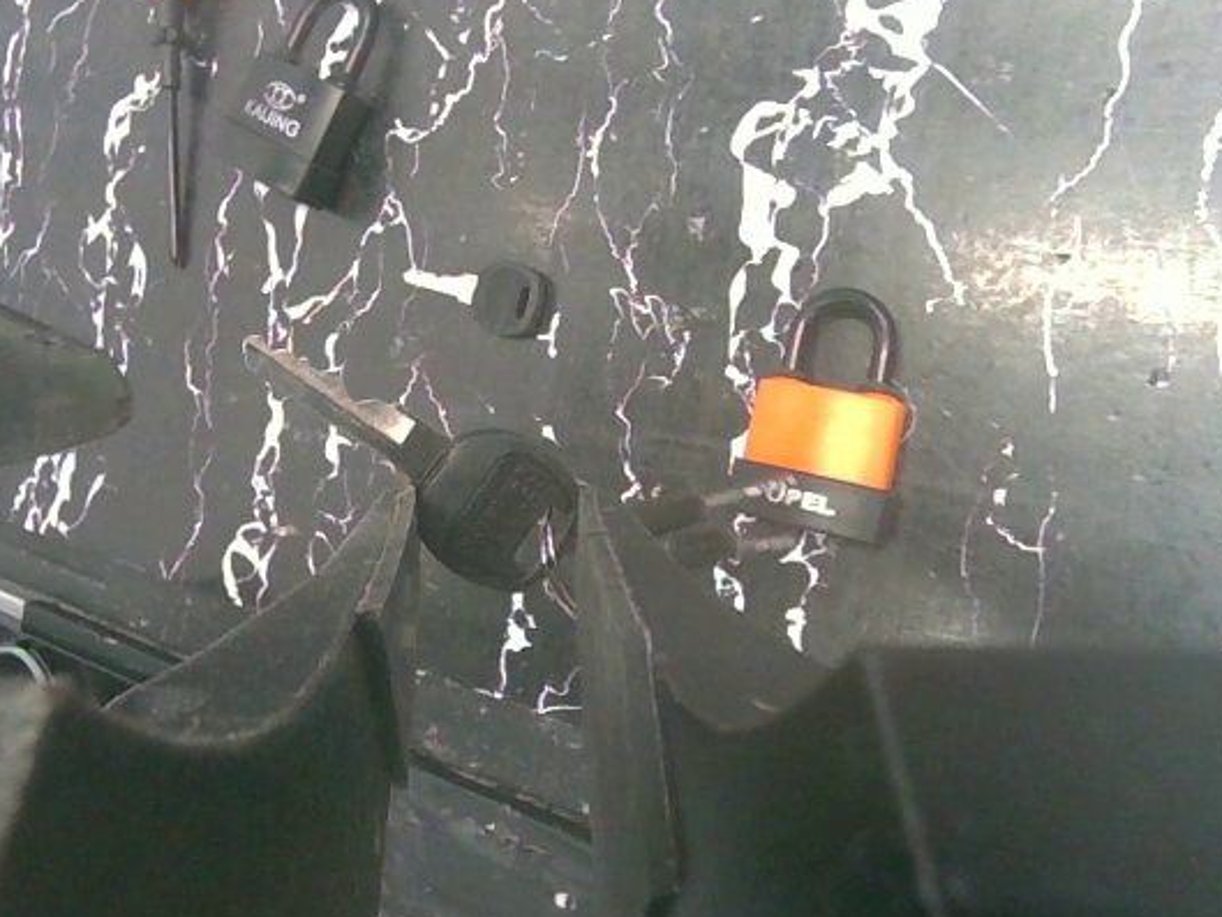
**how wide would u say the padlock @ (823, 435) is
Tell me briefly.**
The physical width of the padlock @ (823, 435) comes out to 4.3cm.

**Looking at this photo, is the black shackle @ (837, 306) or the key @ (490, 479) farther from where the picture was taken? Answer in a sentence.**
Between the black shackle @ (837, 306) and the key @ (490, 479), the greater distance from the camera belongs to the black shackle.

**Where along the depth axis is the padlock @ (823, 435), counting from the camera? Answer in a sentence.**
In this image, the depth of the padlock @ (823, 435) is roughly 28.4cm.

**Looking at this picture, how long is the padlock @ (823, 435)? Tell me briefly.**
A ruler laid along the padlock @ (823, 435) would read about 7.1cm.

